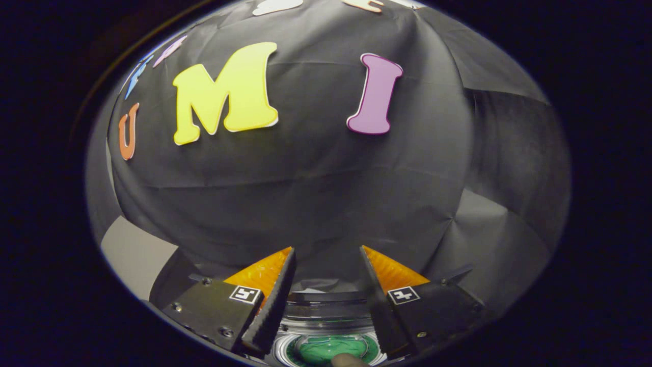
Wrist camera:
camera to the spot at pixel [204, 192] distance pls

43.7 centimetres.

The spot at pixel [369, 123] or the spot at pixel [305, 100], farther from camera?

The spot at pixel [369, 123].

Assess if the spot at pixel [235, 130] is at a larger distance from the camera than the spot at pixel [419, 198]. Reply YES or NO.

NO.

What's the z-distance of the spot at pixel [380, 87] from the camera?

36.4 centimetres.

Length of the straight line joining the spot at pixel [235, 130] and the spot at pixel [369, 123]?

37.0 centimetres.

